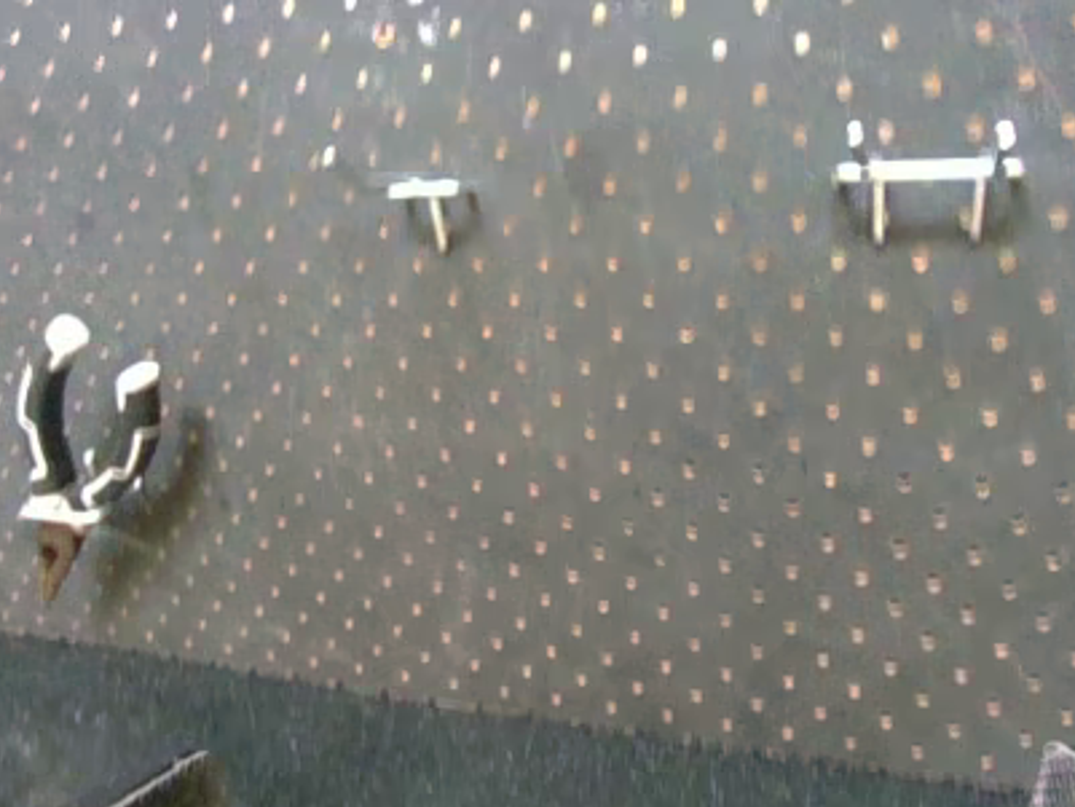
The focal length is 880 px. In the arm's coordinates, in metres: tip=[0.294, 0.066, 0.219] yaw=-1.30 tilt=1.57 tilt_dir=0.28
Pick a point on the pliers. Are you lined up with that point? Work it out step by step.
Pliers: at (62, 508)
Going straight down, the gripper lands: below the picture
Error right in the picture ~ -0.273 m
Error up in the picture ~ 0.267 m
Picture right, in the arm's axes = (cos(yaw), sin(yaw)) = (cos(-1.30), sin(-1.30)) = (0.267, -0.964)
Picture up, in the arm's axes = (-sin(yaw), cos(yaw)) = (0.964, 0.267)
Move = error right * picture right + error up * picture up = -0.273 * (0.267, -0.964) + 0.267 * (0.964, 0.267) = (0.184, 0.334) m
Goal = tip + move = (0.294, 0.066) + (0.184, 0.334) = (0.478, 0.400) m
Length of the move = sqrt(0.184**2 + 0.334**2) = 0.381 m
Lined up (within 0.02 m)? 0.381 >= 0.02, so no
